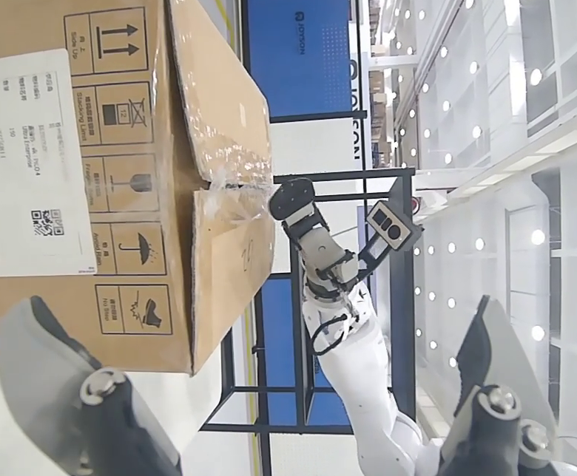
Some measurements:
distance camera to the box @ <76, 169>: 22 centimeters
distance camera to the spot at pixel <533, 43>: 421 centimeters
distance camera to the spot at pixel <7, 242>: 23 centimeters
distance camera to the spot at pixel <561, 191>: 446 centimeters
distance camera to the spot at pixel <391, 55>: 529 centimeters
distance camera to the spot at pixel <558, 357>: 444 centimeters
